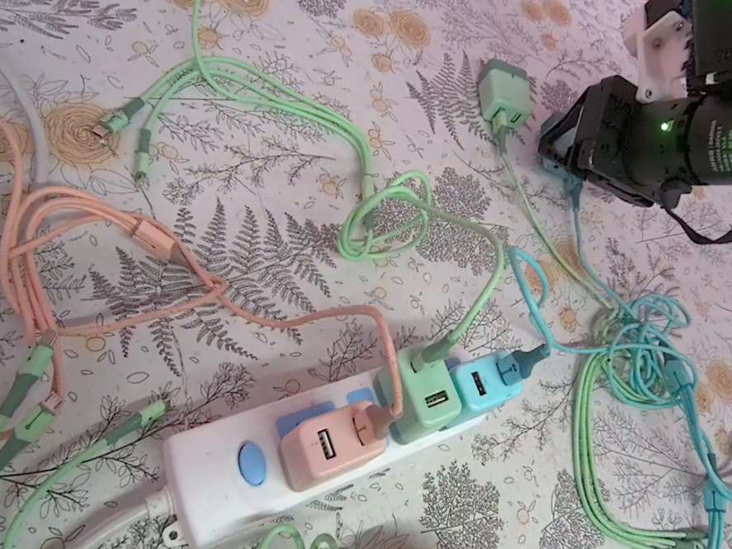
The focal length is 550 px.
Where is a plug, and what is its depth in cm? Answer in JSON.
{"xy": [333, 441], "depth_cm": 25.3}
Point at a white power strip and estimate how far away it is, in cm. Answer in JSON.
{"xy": [218, 503], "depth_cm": 26.4}
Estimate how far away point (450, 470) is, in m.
0.355
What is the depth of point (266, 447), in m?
0.284
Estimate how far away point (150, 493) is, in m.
0.281
